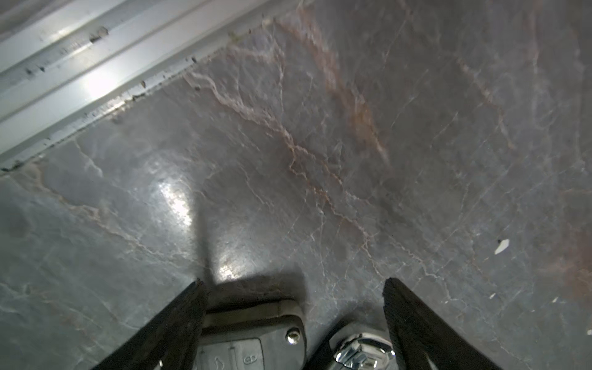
From the fingertips, the distance to the black flip key located at 250,336 comes to 1 inch.
Of the chrome-tipped key located at 361,349 and the aluminium rail located at 80,80, the fingertips are closer to the chrome-tipped key.
